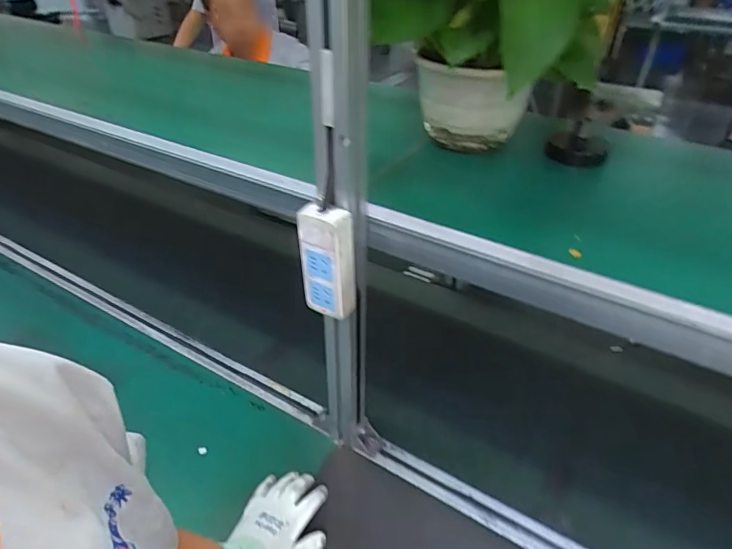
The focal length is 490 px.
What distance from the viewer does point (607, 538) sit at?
0.664 meters

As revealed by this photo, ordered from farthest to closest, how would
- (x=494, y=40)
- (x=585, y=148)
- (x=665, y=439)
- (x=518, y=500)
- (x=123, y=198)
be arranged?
(x=123, y=198) > (x=665, y=439) > (x=518, y=500) > (x=585, y=148) > (x=494, y=40)

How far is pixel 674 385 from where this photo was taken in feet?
3.055

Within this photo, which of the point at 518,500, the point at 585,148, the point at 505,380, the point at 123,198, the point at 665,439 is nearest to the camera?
the point at 585,148

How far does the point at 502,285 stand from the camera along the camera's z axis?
509 mm

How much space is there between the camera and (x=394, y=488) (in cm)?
72.2

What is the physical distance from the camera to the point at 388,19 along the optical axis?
508 mm

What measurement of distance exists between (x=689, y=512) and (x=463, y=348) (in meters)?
0.448

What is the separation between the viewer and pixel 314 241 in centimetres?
52.5

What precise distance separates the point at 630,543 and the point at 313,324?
612mm

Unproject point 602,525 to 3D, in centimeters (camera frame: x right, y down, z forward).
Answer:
(33.2, 35.4, 68.2)

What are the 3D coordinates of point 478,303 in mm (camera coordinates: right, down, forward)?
(255, 65, 1097)

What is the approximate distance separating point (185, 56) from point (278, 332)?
735 mm

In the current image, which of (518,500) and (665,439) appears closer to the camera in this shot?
(518,500)

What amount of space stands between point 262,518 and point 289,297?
0.450 meters

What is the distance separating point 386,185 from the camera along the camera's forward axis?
66.9cm

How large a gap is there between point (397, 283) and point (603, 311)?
0.694m

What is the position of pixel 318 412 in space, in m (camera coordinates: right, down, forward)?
(-0.082, 0.238, 0.835)

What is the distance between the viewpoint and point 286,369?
3.233ft

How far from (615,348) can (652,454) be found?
0.230 metres

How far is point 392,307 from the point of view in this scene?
3.432 feet

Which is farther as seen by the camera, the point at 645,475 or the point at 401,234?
the point at 645,475

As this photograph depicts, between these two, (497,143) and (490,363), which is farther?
(490,363)
